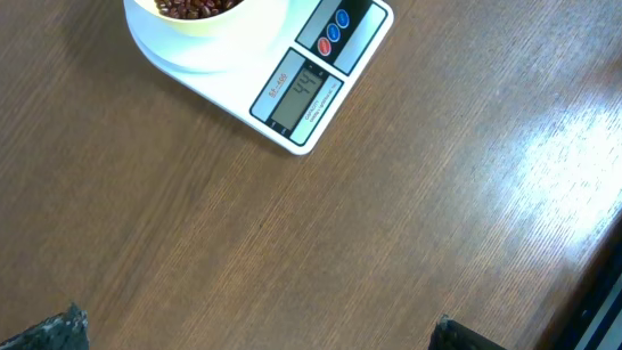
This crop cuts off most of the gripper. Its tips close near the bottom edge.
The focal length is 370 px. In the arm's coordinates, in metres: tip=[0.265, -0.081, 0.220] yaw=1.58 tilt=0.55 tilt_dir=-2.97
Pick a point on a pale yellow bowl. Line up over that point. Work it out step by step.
Pale yellow bowl: at (242, 17)
Spot straight below the gripper: (286, 266)
Offset right in the picture ~ -0.034 m
Offset up in the picture ~ 0.197 m
Picture right, in the arm's axes = (cos(yaw), sin(yaw)) = (cos(1.58), sin(1.58)) = (-0.009, 1.000)
Picture up, in the arm's axes = (-sin(yaw), cos(yaw)) = (-1.000, -0.009)
Move = offset right * picture right + offset up * picture up = -0.034 * (-0.009, 1.000) + 0.197 * (-1.000, -0.009) = (-0.197, -0.036) m
Goal = tip + move = (0.265, -0.081) + (-0.197, -0.036) = (0.068, -0.117) m
Distance to move = sqrt((-0.197)**2 + (-0.036)**2) = 0.200 m
Lined up to begin with (within 0.02 m)? 0.200 >= 0.02, so no
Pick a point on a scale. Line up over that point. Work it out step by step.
Scale: at (277, 75)
Spot straight below the gripper: (286, 266)
Offset right in the picture ~ -0.009 m
Offset up in the picture ~ 0.162 m
Picture right, in the arm's axes = (cos(yaw), sin(yaw)) = (cos(1.58), sin(1.58)) = (-0.009, 1.000)
Picture up, in the arm's axes = (-sin(yaw), cos(yaw)) = (-1.000, -0.009)
Move = offset right * picture right + offset up * picture up = -0.009 * (-0.009, 1.000) + 0.162 * (-1.000, -0.009) = (-0.162, -0.010) m
Goal = tip + move = (0.265, -0.081) + (-0.162, -0.010) = (0.103, -0.091) m
Distance to move = sqrt((-0.162)**2 + (-0.010)**2) = 0.162 m
Lined up to begin with (within 0.02 m)? 0.162 >= 0.02, so no
